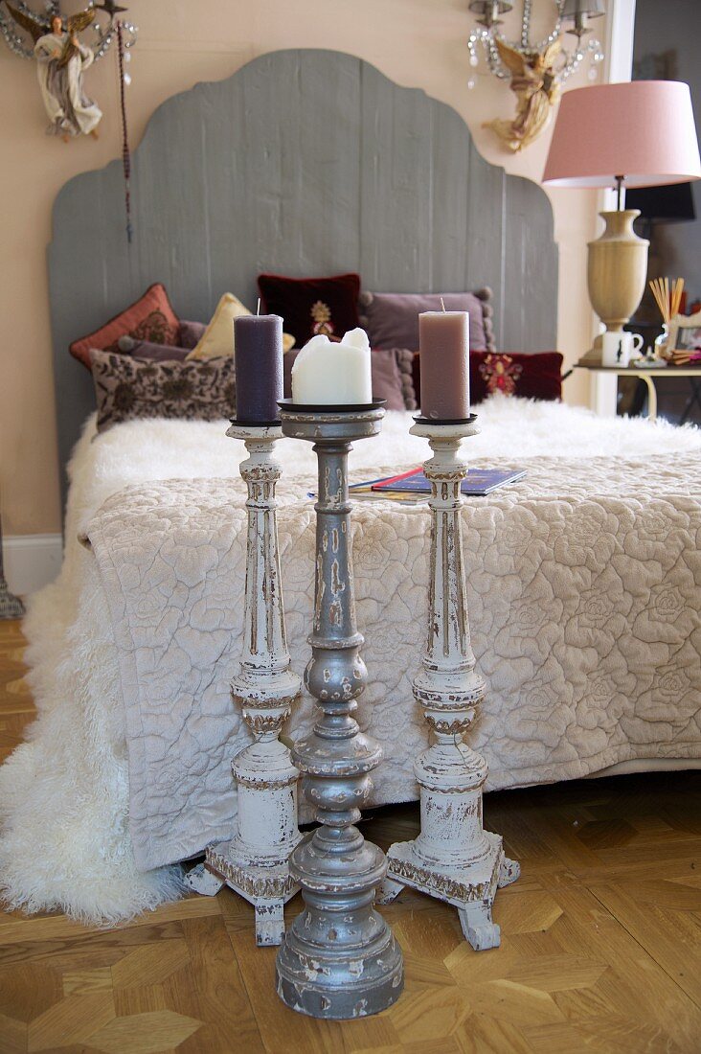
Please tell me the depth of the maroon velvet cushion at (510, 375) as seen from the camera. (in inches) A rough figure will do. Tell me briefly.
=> The camera sees the maroon velvet cushion at (510, 375) at a depth of 180 inches.
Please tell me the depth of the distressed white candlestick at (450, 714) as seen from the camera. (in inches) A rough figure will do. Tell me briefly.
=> The camera sees the distressed white candlestick at (450, 714) at a depth of 108 inches.
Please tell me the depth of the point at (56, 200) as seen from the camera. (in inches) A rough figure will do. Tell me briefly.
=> The camera sees the point at (56, 200) at a depth of 185 inches.
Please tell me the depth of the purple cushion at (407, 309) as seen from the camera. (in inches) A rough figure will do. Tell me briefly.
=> The camera sees the purple cushion at (407, 309) at a depth of 192 inches.
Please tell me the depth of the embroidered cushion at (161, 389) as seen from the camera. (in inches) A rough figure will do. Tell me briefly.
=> The camera sees the embroidered cushion at (161, 389) at a depth of 168 inches.
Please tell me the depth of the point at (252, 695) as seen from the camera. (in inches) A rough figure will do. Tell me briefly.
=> The camera sees the point at (252, 695) at a depth of 108 inches.
